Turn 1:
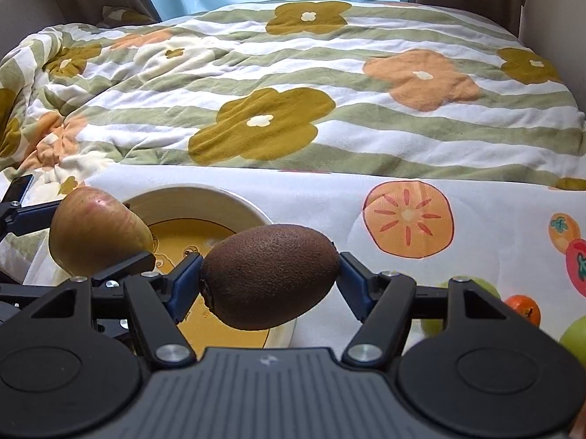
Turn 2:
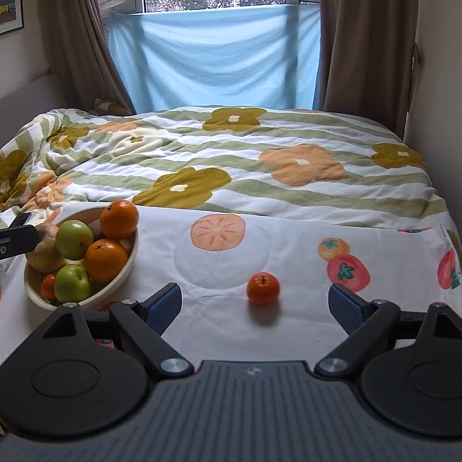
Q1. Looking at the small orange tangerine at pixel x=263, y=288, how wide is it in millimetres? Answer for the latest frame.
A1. To fit around the small orange tangerine at pixel x=263, y=288, the fingers should spread 37 mm.

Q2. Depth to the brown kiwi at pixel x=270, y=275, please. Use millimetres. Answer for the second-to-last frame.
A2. The brown kiwi at pixel x=270, y=275 sits 117 mm from the camera.

